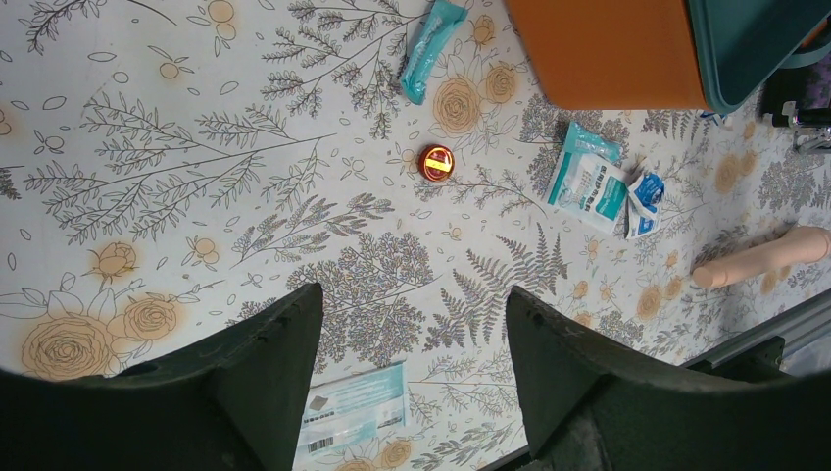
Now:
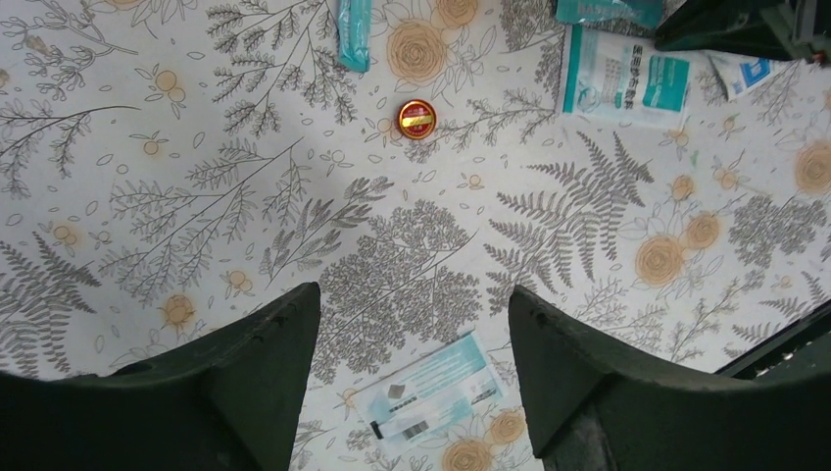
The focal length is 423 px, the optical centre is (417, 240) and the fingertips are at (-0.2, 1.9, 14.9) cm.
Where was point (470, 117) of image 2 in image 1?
[474, 179]
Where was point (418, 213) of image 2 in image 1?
[403, 243]
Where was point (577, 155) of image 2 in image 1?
[530, 240]
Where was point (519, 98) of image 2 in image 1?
[511, 180]
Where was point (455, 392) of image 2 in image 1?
[369, 413]
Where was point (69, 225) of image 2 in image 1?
[8, 110]
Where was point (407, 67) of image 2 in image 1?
[445, 115]
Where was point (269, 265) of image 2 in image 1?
[246, 245]
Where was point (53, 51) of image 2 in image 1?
out of view
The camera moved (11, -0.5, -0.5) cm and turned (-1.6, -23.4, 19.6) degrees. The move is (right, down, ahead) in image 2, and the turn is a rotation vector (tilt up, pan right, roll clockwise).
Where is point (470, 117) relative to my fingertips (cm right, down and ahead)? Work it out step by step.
In image 1: (474, 179)
Lens distortion: small
With the camera's turn undone = (474, 179) rotated by (1.6, 23.4, -19.6) degrees = (637, 107)
Shift in x = 637 - 470 = 167 px
Pixels from centre = 637 - 417 = 220 px
Depth = (focal length * move right - pixels from centre * move ahead) / shift = (423 * 11 - 220 * (-0.5)) / 167 = (4653 - (-110)) / 167 = 4763 / 167 = 28.5 cm
Right of the camera = (x - centre x) * depth / focal length = (470 - 417) * 28.5 / 423 = 3.6 cm
Down from the camera = (y - centre y) * depth / focal length = (117 - 240) * 28.5 / 423 = -8.3 cm
Offset = (right, down, depth) - fingertips = (3.6, -8.3, 28.5) - (-0.2, 1.9, 14.9) = (3.8, -10.2, 13.6) cm
Between the fingers? no
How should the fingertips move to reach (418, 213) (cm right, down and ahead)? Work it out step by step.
In image 1: (403, 243)
Lens distortion: small
With the camera's turn undone = (403, 243) rotated by (1.6, 23.4, -19.6) degrees = (580, 205)
Shift in x = 580 - 418 = 162 px
Pixels from centre = 580 - 417 = 163 px
Depth = (focal length * move right - pixels from centre * move ahead) / shift = (423 * 11 - 163 * (-0.5)) / 162 = (4653 - (-81.5)) / 162 = 4734.5 / 162 = 29.2 cm
Right of the camera = (x - centre x) * depth / focal length = (418 - 417) * 29.2 / 423 = 0.1 cm
Down from the camera = (y - centre y) * depth / focal length = (213 - 240) * 29.2 / 423 = -1.9 cm
Offset = (right, down, depth) - fingertips = (0.1, -1.9, 29.2) - (-0.2, 1.9, 14.9) = (0.3, -3.8, 14.3) cm
Between the fingers? no
